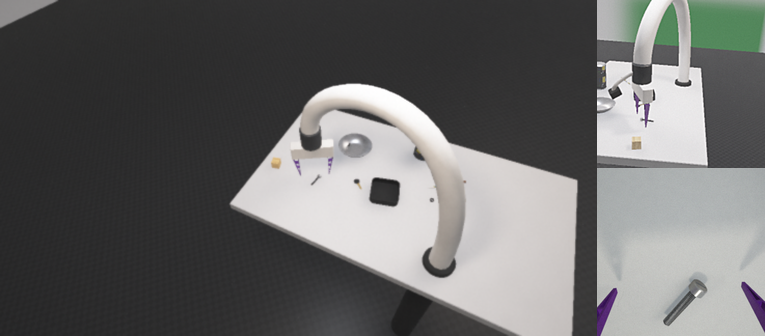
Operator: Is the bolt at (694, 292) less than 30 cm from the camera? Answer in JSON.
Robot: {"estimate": true}
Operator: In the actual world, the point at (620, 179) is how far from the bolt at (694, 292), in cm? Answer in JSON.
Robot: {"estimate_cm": 9.8}
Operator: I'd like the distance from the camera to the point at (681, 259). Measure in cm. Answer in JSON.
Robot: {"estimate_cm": 14.1}
